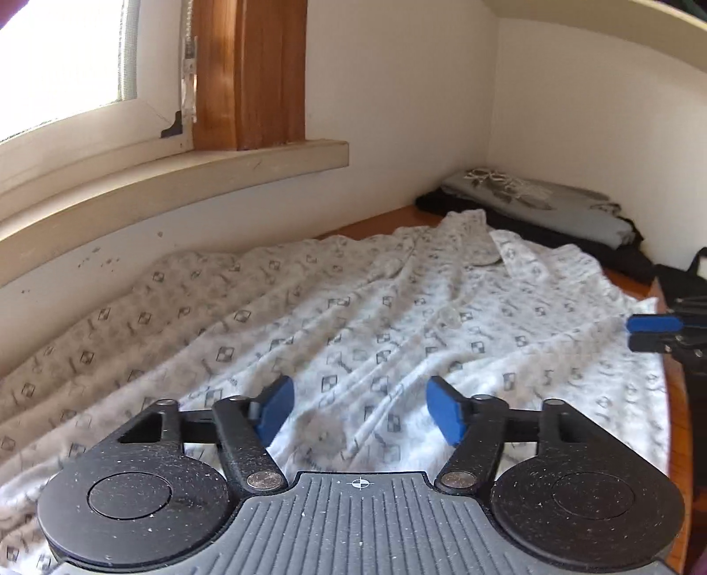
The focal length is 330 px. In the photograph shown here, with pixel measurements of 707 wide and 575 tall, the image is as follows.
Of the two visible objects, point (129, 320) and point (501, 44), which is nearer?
point (129, 320)

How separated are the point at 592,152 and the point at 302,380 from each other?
772 mm

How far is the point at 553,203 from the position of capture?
484mm

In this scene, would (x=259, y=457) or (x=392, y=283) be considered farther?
(x=392, y=283)

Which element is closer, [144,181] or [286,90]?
[144,181]

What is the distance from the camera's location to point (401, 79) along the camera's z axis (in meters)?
0.382

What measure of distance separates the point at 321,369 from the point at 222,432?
0.105m

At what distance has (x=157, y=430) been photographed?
0.080m

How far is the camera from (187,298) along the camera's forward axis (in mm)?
223

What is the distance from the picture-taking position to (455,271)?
0.988 feet

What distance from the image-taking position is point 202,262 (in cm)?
25.2

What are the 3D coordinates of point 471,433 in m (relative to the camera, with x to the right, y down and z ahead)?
(0.029, 0.034, 0.079)

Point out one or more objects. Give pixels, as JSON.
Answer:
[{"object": "window sill", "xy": [176, 176]}, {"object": "shelf", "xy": [619, 26]}]

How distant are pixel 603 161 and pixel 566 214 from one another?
1.007 ft

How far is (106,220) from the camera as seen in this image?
16.5cm

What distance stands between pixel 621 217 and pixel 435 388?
702 mm

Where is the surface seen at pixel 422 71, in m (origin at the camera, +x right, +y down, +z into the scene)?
(0.092, -0.351, 0.408)

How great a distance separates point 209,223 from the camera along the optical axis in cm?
26.8
